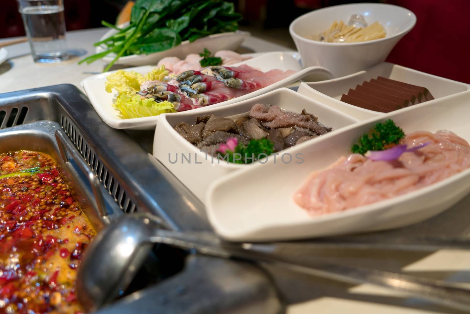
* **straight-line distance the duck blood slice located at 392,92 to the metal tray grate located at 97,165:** 12.3 inches
